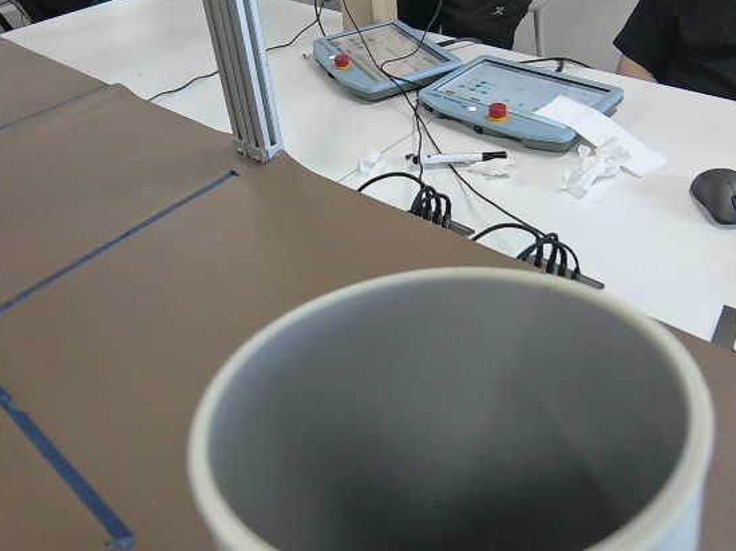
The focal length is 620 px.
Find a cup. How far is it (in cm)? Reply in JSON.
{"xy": [455, 409], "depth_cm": 14.2}
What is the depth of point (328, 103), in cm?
114.6
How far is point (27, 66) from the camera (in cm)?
111.0
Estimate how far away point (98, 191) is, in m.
0.760
